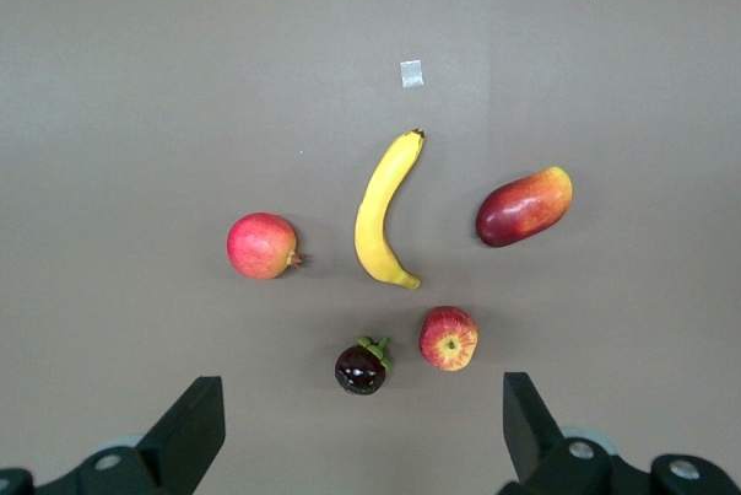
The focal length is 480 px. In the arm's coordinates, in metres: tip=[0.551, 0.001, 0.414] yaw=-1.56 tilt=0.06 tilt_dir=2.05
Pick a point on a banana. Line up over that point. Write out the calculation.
Banana: pixel (383, 211)
Going straight down, the gripper lands at: (406, 216)
Error right in the image: about -0.026 m
Error up in the image: about 0.009 m
Image right, in the arm's axes = (cos(yaw), sin(yaw)) = (cos(-1.56), sin(-1.56)) = (0.011, -1.000)
Image up, in the arm's axes = (-sin(yaw), cos(yaw)) = (1.000, 0.011)
Move = error right * image right + error up * image up = -0.026 * (0.011, -1.000) + 0.009 * (1.000, 0.011) = (0.009, 0.026) m
Target = tip + move = (0.551, 0.001) + (0.009, 0.026) = (0.560, 0.027) m
Length of the move = sqrt(0.009^2 + 0.026^2) = 0.028 m
Lined up already (within 0.02 m)? 0.028 >= 0.02, so no
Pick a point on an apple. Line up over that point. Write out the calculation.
Apple: pixel (450, 338)
Going straight down, the gripper lands at: (406, 216)
Error right in the image: about 0.051 m
Error up in the image: about -0.130 m
Image right, in the arm's axes = (cos(yaw), sin(yaw)) = (cos(-1.56), sin(-1.56)) = (0.011, -1.000)
Image up, in the arm's axes = (-sin(yaw), cos(yaw)) = (1.000, 0.011)
Move = error right * image right + error up * image up = 0.051 * (0.011, -1.000) + (-0.130) * (1.000, 0.011) = (-0.129, -0.052) m
Target = tip + move = (0.551, 0.001) + (-0.129, -0.052) = (0.422, -0.051) m
Length of the move = sqrt((-0.129)^2 + (-0.052)^2) = 0.139 m
Lined up already (within 0.02 m)? 0.139 >= 0.02, so no
